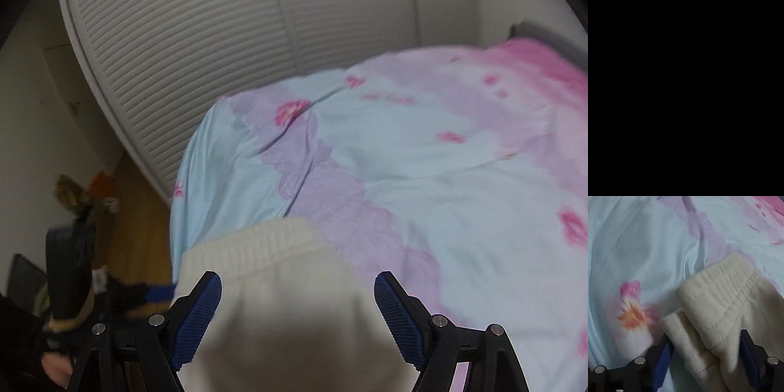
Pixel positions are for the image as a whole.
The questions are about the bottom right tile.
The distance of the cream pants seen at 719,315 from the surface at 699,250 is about 12 cm.
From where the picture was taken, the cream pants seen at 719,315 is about 10 cm away.
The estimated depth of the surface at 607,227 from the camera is 16 cm.
